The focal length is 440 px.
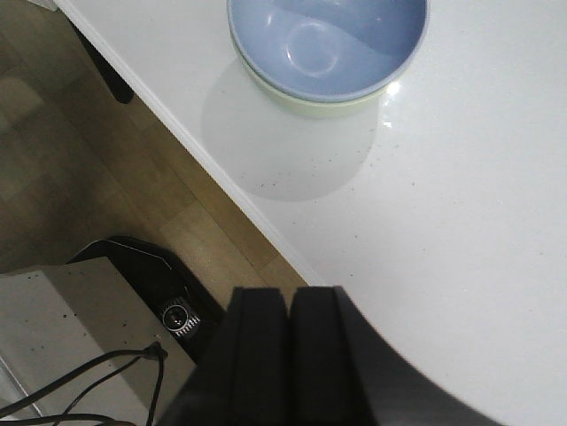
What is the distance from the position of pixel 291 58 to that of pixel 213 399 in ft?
1.038

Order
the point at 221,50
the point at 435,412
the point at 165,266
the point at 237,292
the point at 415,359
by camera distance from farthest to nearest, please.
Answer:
the point at 165,266, the point at 221,50, the point at 415,359, the point at 237,292, the point at 435,412

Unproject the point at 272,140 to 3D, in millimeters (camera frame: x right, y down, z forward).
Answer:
(-7, -50, 350)

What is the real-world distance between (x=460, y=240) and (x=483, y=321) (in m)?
0.060

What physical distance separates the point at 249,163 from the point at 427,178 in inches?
5.53

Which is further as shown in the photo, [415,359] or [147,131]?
[147,131]

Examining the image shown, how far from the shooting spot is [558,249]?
0.330 metres

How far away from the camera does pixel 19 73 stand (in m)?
1.255

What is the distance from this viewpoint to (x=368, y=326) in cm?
9.4

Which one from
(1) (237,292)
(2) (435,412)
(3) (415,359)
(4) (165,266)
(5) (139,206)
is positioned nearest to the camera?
(2) (435,412)

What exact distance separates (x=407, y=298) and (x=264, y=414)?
26.9 centimetres

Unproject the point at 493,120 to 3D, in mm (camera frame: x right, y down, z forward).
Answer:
(173, -67, 358)

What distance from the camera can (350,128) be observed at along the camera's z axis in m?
0.354

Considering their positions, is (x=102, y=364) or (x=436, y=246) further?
(x=102, y=364)

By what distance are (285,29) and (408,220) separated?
0.180 metres

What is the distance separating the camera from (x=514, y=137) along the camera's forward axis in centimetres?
35.4

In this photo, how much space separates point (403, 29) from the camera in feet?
1.042

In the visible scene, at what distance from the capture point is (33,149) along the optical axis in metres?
1.193

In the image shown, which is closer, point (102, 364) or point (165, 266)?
point (102, 364)

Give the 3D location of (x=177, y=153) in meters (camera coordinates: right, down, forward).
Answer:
(-0.281, -0.132, 1.189)

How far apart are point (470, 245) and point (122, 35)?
1.083 feet

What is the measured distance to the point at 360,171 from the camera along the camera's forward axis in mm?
344

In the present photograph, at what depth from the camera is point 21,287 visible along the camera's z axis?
0.623m
